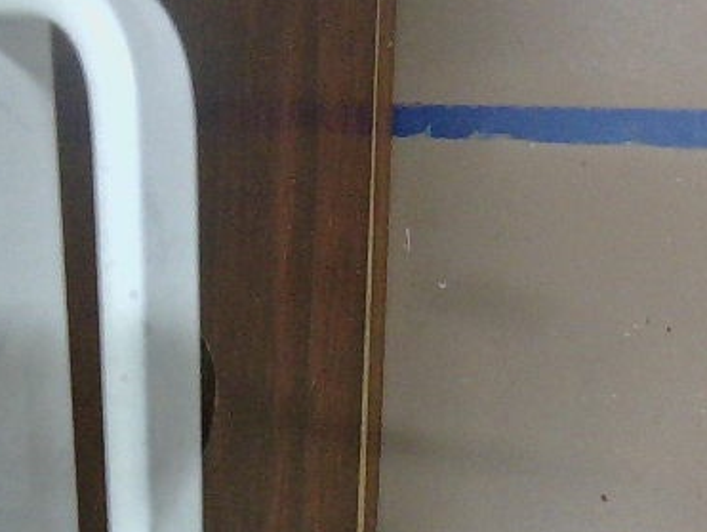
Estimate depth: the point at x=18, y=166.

13 cm

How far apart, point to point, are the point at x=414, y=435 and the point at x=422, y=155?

9 cm

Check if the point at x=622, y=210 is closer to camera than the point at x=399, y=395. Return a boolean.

true

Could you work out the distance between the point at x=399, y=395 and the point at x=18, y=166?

18 cm

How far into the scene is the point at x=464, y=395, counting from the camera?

27 cm

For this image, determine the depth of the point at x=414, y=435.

28 cm

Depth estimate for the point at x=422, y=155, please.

27 cm

